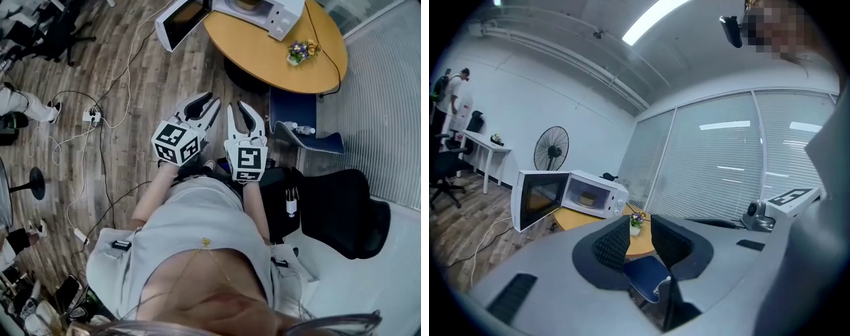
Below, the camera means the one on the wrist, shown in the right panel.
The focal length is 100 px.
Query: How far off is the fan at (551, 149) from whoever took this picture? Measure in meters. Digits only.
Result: 1.22
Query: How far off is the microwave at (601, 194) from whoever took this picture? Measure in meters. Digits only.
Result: 0.80
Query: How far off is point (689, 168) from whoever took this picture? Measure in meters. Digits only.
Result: 1.01
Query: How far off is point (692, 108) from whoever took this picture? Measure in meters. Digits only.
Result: 1.24
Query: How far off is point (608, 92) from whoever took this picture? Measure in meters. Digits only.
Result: 2.05
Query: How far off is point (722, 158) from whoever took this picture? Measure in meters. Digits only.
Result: 0.78
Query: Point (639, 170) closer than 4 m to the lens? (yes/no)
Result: Yes
